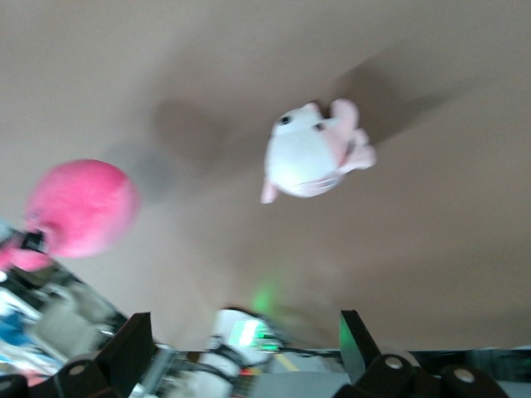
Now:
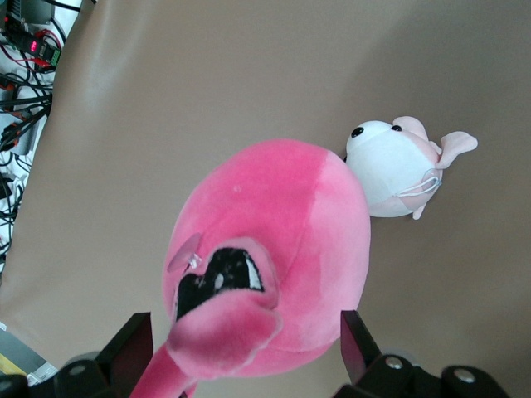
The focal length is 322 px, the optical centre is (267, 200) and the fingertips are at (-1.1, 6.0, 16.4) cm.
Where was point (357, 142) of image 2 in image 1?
[281, 130]
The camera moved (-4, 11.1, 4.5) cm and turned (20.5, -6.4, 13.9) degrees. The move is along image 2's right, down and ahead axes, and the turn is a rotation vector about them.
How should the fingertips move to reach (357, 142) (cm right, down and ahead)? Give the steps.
Same point in image 1: (281, 130)
Lens distortion: small
Corrected for the turn = (281, 130) rotated by (-20.5, 6.4, -13.9) degrees = (314, 240)
Shift in y = 240 - 142 = 98 px
Pixels from centre = 240 - 200 = 40 px
Depth = (focal length × move down - pixels from centre × move ahead) / shift = (322 × 11.1 - 40 × 4.5) / 98 = (3574.2 - 180) / 98 = 3394.2 / 98 = 34.6 cm
Right of the camera = (x - centre x) × depth / focal length = (357 - 267) × 34.6 / 322 = 9.7 cm
Down from the camera = (y - centre y) × depth / focal length = (142 - 200) × 34.6 / 322 = -6.2 cm
From the fingertips = (right, down, depth) - fingertips = (9.7, -6.2, 34.6) - (-1.1, 6.0, 16.4) = (10.8, -12.2, 18.2) cm
Between the fingers? no
